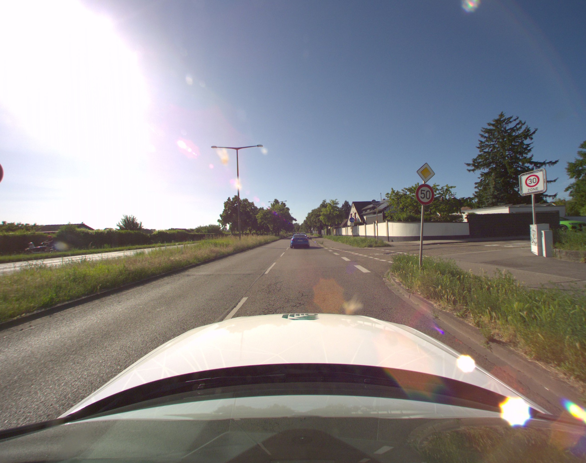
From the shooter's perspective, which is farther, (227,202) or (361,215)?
(227,202)

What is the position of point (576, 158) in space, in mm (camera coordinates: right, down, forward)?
(53757, -13534, 42188)

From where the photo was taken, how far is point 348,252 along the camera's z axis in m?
14.5

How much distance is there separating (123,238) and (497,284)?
43336 millimetres

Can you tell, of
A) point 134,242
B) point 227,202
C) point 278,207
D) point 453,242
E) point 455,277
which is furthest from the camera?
point 227,202

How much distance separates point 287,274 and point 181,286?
11.1ft

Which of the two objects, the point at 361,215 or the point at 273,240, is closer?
the point at 273,240

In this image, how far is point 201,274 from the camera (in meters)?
8.16

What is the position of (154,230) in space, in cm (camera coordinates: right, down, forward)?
(-2817, 14, 4318)

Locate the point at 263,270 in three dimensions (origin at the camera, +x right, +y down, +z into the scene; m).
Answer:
(-1.34, 1.59, 8.68)

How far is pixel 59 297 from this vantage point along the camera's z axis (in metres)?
4.91

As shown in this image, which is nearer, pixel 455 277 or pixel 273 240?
pixel 455 277

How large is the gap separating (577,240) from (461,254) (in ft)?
10.7

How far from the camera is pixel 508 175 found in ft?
130

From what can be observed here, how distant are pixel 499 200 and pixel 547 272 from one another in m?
42.5

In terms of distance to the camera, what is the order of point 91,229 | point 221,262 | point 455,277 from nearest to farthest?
1. point 455,277
2. point 221,262
3. point 91,229

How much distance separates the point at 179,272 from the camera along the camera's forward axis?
28.9 feet

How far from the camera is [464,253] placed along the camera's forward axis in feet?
33.6

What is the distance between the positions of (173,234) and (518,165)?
2711 inches

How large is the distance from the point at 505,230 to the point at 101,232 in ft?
152

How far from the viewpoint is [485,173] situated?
41398mm

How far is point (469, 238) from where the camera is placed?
17.6 metres

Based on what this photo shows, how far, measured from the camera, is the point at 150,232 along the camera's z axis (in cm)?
4640
